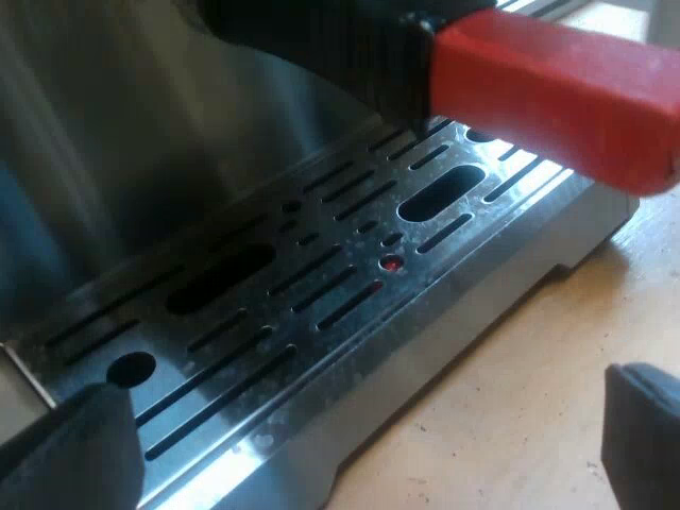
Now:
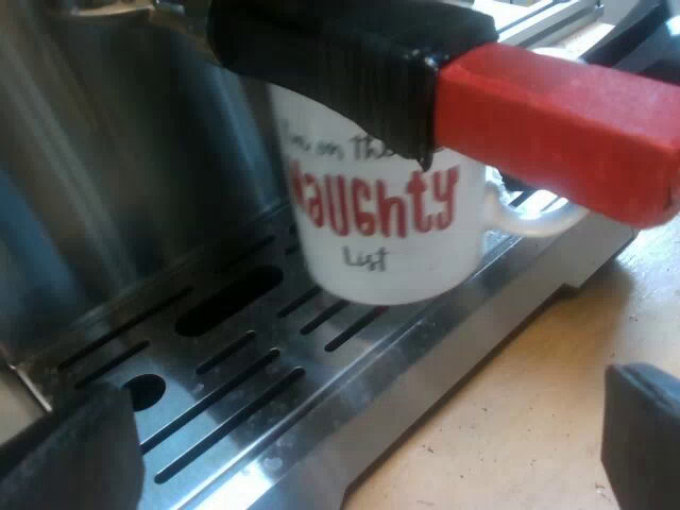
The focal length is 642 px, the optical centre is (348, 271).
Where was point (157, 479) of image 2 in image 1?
[148, 456]
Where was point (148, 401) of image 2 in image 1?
[138, 378]
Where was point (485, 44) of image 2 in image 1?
[482, 9]
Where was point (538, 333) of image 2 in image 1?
[531, 313]
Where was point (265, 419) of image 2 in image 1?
[256, 396]
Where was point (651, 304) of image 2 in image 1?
[646, 284]
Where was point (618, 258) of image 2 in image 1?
[613, 239]
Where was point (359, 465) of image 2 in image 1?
[351, 444]
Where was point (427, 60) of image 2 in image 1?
[423, 23]
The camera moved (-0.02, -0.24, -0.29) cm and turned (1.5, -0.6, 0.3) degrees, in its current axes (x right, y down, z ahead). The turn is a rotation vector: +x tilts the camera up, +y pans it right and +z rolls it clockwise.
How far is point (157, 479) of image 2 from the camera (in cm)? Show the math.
Match in image 1: (148, 456)
Lens distortion: small
With the camera's turn undone = (148, 456) rotated by (-1.5, 0.6, -0.3) degrees = (155, 475)
Disparity in y = 475 - 479 = -4 px, too small to triangulate
Depth by eye: about 22.1 cm
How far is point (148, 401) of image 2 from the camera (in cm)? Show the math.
Match in image 1: (138, 378)
Lens distortion: small
With the camera's turn undone = (138, 378) rotated by (-1.5, 0.6, -0.3) degrees = (145, 396)
Disparity in y = 396 - 401 = -5 px, too small to triangulate
Depth by eye: about 24.9 cm
